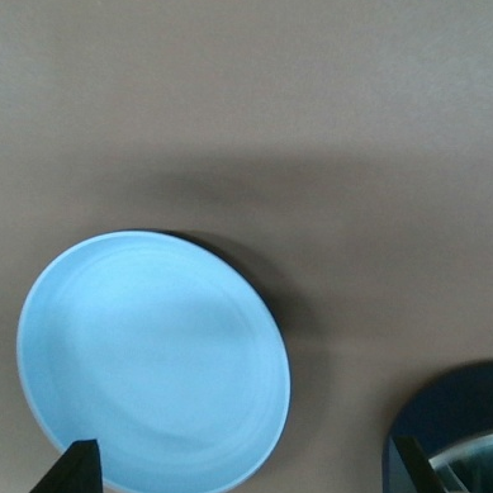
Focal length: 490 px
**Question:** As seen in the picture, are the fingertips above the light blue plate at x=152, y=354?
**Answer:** no

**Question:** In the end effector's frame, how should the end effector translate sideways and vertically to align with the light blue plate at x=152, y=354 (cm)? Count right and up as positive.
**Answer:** (-8.1, -2.8)

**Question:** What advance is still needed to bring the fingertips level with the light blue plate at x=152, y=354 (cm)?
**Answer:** 20.1

